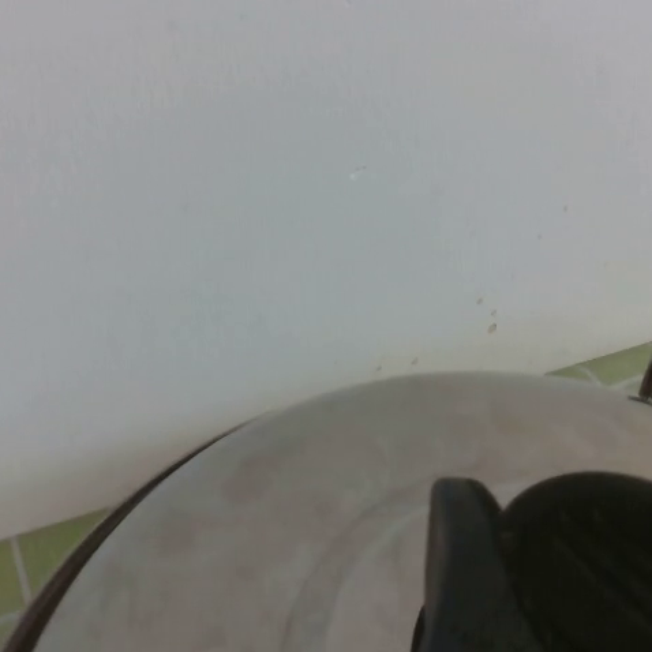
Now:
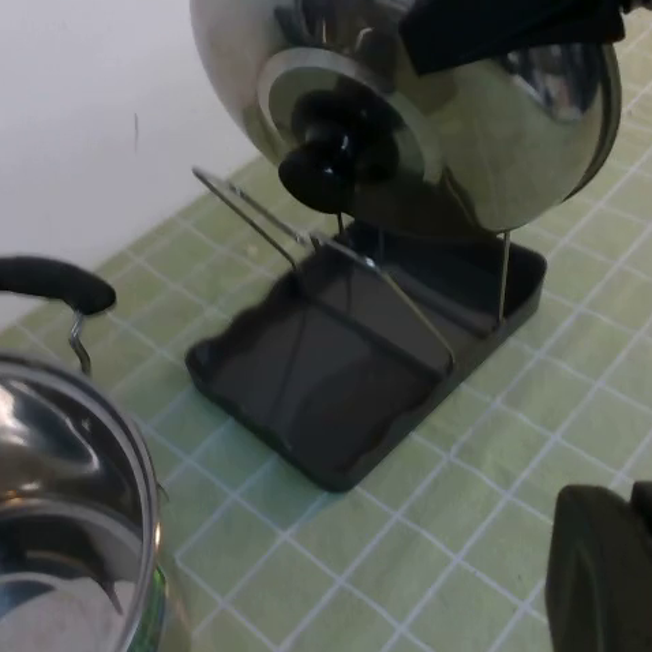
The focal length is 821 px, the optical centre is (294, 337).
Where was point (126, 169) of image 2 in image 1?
out of view
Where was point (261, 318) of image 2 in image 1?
out of view
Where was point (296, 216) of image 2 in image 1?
out of view
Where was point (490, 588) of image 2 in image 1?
out of view
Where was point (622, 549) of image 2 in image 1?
on the gripper
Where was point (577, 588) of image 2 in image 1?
on the gripper
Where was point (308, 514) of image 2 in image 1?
out of view
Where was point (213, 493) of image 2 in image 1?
out of view
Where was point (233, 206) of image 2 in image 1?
out of view
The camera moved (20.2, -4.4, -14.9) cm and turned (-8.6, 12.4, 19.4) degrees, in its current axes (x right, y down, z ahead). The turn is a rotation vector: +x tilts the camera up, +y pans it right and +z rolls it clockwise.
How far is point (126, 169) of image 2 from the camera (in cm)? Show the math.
Same point in image 1: out of view, so can't triangulate
Depth ≈ 61.1 cm
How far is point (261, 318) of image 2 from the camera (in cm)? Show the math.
Same point in image 1: out of view, so can't triangulate
Depth ≈ 60.1 cm
